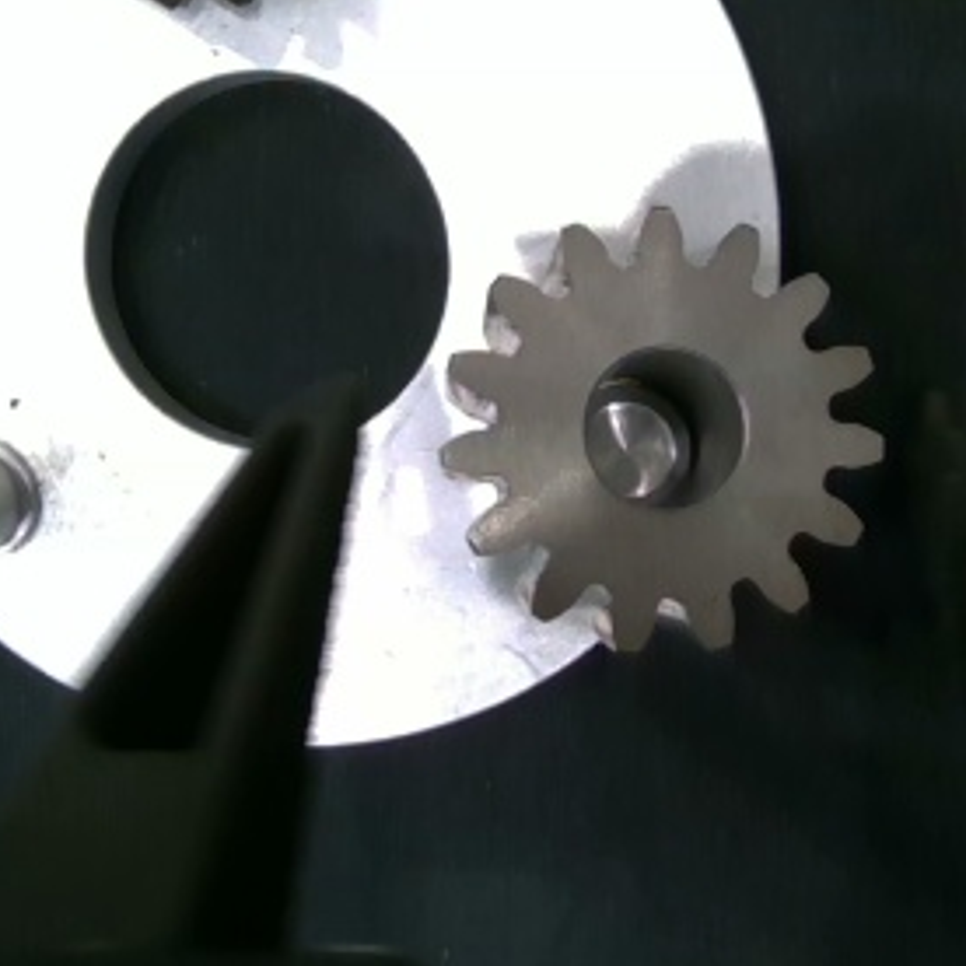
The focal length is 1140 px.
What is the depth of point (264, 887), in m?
0.084
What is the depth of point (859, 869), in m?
0.167
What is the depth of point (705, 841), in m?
0.168
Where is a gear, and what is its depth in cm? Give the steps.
Location: (663, 442)
Opposite edges: (653, 215), (669, 610)
Size in the image = √((669 - 653)² + (610 - 215)²) = 395 px
Real size ≈ 4.2 cm
Depth = focal length × real size / size in the image = 1140 × 4.2 / 395 = 12.1 cm
